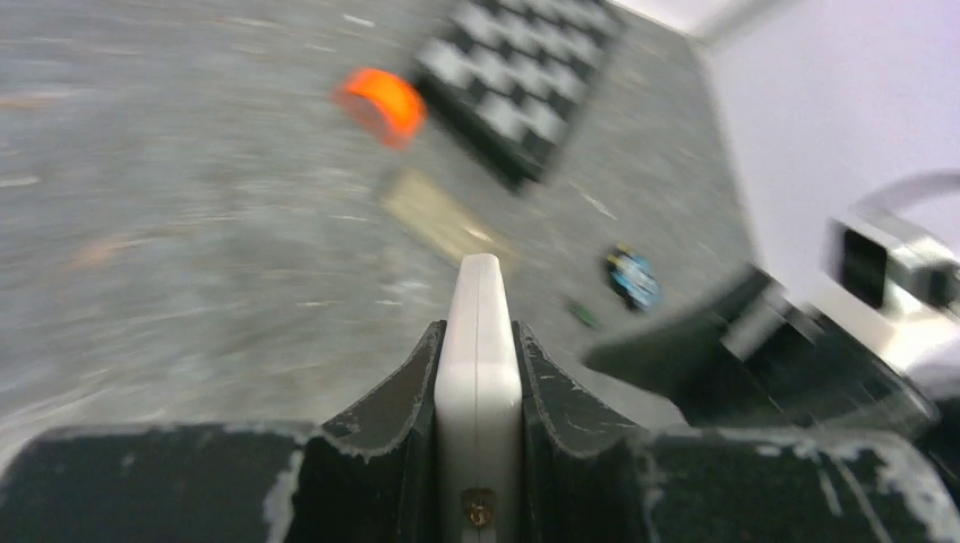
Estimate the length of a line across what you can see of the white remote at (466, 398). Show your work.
Actual size ≈ 1.6 cm
Edges: (435, 398), (521, 398)
Size in pixels = 521 - 435 = 86 px
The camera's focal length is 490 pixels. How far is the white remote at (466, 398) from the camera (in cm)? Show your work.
Distance from the camera = focal length * actual size / size in pixels = 490 * 1.6 / 86 = 9.1 cm
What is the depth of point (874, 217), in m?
0.255
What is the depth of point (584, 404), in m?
0.087
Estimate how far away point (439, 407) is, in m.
0.087
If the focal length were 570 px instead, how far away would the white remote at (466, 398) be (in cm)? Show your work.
Distance from the camera = focal length * actual size / size in pixels = 570 * 1.6 / 86 = 10.6 cm
